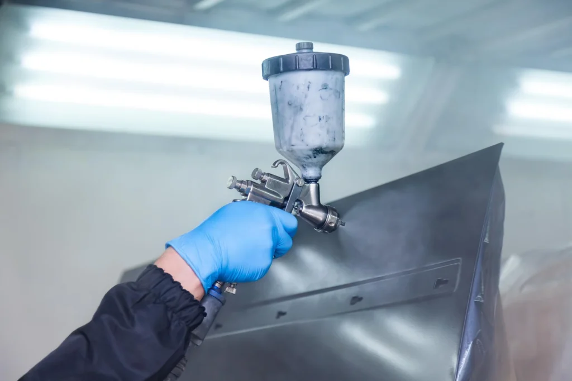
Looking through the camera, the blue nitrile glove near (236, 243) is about 85.2 cm away.
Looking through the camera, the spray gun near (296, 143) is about 81.6 cm away.
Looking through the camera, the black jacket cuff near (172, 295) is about 78.2 cm away.
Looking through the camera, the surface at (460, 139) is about 97.1 cm away.
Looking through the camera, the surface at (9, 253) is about 120.3 cm away.
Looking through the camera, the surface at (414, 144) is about 102.6 cm away.
